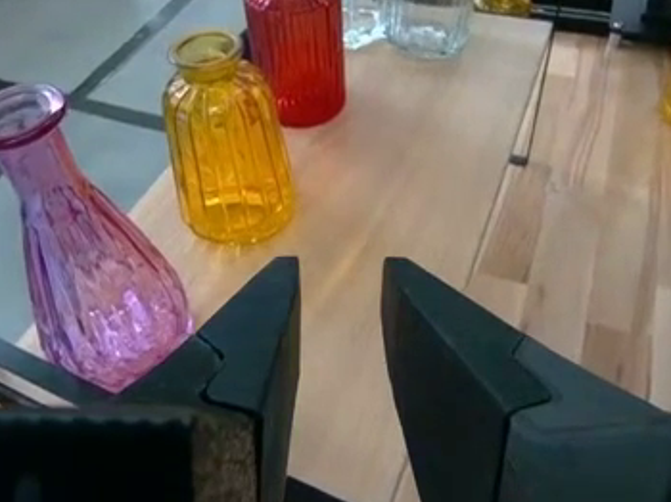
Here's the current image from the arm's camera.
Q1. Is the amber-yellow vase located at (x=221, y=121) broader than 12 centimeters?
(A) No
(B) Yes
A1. A

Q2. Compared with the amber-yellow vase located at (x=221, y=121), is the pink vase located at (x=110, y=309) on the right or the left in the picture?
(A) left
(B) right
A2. A

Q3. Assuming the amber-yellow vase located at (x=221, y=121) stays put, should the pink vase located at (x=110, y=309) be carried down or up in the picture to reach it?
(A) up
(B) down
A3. A

